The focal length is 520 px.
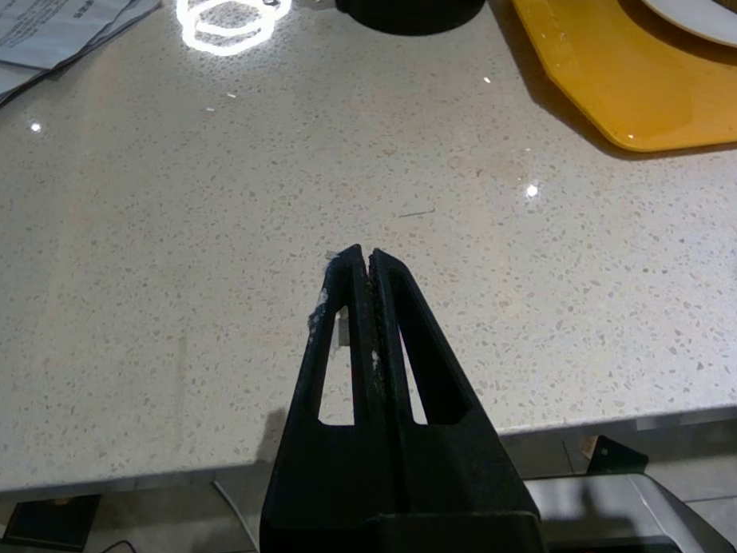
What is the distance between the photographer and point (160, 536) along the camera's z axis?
100.8cm

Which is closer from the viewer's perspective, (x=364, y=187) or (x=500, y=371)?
(x=500, y=371)

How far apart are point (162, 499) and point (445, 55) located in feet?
3.33

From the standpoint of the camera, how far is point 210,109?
406 mm

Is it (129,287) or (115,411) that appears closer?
(115,411)

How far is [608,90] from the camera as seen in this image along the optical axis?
42.3 centimetres

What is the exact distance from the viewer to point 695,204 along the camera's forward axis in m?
0.37

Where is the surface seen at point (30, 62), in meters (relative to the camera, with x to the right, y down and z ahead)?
(-0.292, -0.185, 0.417)

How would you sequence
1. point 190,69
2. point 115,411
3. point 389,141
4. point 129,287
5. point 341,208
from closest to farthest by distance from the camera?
point 115,411, point 129,287, point 341,208, point 389,141, point 190,69

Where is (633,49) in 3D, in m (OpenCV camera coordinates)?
(0.217, -0.188, 0.451)

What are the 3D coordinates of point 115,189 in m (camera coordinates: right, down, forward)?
(-0.187, -0.064, 0.363)

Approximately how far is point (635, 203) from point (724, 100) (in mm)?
134

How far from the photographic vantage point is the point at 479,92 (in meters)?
0.42

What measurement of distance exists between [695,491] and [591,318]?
101.3 cm

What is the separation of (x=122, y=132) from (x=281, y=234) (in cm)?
16.7

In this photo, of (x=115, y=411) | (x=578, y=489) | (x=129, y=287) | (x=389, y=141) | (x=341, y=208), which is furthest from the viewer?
(x=578, y=489)

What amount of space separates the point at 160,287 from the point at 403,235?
163 mm

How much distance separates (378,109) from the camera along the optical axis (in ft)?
1.34

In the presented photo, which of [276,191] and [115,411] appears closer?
[115,411]

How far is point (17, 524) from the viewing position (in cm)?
79.3

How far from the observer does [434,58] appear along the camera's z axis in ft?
1.46

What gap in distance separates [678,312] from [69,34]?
1.745ft

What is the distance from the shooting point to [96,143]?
0.39 meters
